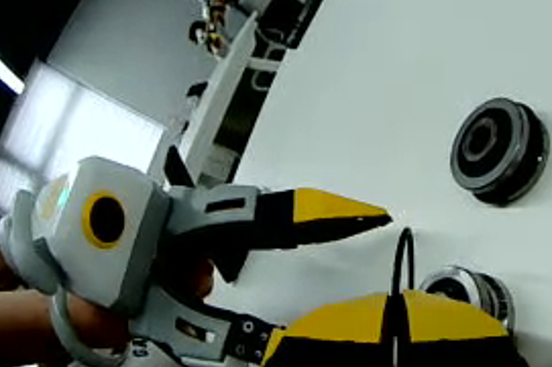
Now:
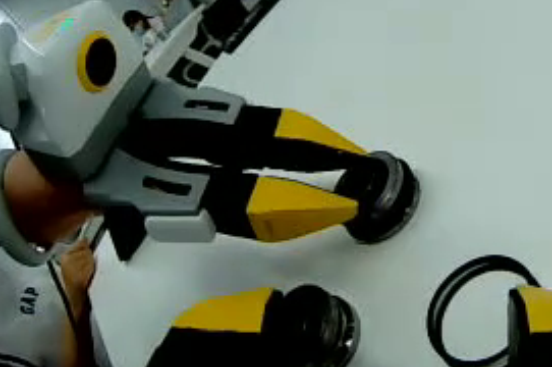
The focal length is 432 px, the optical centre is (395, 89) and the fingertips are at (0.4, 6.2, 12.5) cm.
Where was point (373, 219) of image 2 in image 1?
[507, 176]
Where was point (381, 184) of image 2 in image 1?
[506, 136]
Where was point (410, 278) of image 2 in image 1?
out of view
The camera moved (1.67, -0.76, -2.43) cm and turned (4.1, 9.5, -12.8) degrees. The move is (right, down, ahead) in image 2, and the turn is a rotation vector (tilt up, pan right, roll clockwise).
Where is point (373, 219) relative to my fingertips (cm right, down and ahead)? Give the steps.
Match in image 1: (507, 176)
Lens distortion: too large to triangulate
Depth by eye ≈ 18.5 cm
Right of the camera = (x - centre x) × depth / focal length = (373 - 395) × 18.5 / 432 = -0.9 cm
Down from the camera = (y - centre y) × depth / focal length = (219 - 89) × 18.5 / 432 = 5.6 cm
Offset = (right, down, depth) - fingertips = (-0.9, 5.6, 18.5) - (0.4, 6.2, 12.5) = (-1.3, -0.6, 6.0) cm
Between the fingers? no
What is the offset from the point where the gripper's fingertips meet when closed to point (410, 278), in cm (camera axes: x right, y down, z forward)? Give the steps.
Match in image 1: out of view, so can't triangulate
Depth by eye ≈ 16.8 cm
Right of the camera ≈ 0.6 cm
Down from the camera ≈ 7.9 cm
Offset = (right, down, depth) - fingertips = (0.6, 7.9, 16.8) - (0.4, 6.2, 12.5) = (0.2, 1.7, 4.3) cm
Between the fingers? no
